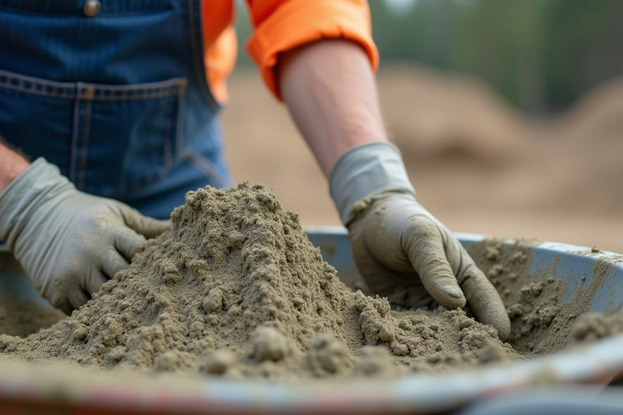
<question>Guess the length of the sand clump at [251, 308].</question>
<answer>~0.382 meters</answer>
<question>Depth of the gray work glove at [406, 239] from the viewer?</question>
<answer>~0.913 meters</answer>
<question>Please determine how far apart the gray work glove at [406, 239] and the overall chest pocket at [79, 123] are.</question>
<answer>~0.348 meters</answer>
<question>Which is closer to the camera if you compare the glove cuff at [23, 199] and the sand clump at [251, 308]?</question>
<answer>the sand clump</answer>
